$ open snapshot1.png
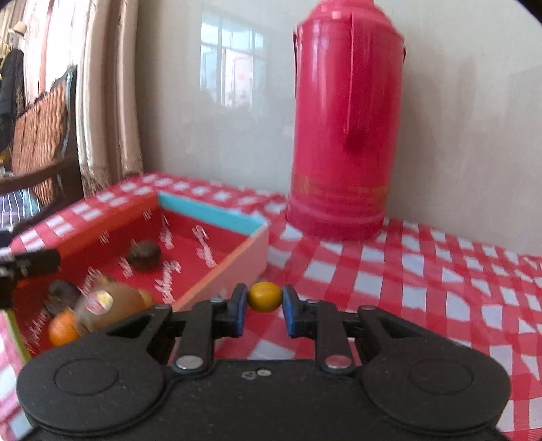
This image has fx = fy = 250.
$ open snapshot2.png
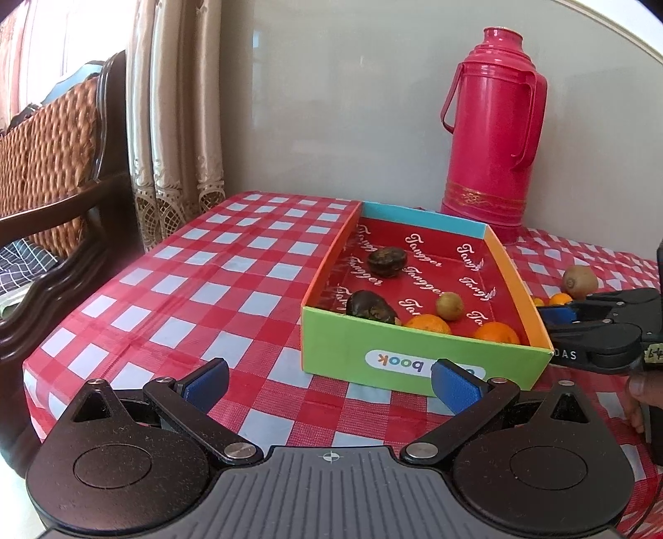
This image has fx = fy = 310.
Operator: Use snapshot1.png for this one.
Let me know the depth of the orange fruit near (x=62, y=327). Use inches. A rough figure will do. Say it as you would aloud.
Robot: Five inches
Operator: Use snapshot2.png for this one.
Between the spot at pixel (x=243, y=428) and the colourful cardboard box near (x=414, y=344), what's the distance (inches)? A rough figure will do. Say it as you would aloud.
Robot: Five inches
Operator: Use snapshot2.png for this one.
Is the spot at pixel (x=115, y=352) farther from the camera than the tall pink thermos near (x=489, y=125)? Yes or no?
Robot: No
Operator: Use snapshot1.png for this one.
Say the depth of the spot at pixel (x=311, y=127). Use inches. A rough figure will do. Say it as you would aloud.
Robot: Eleven inches
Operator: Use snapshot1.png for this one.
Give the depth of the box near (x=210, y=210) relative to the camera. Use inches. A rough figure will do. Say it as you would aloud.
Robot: Eleven inches
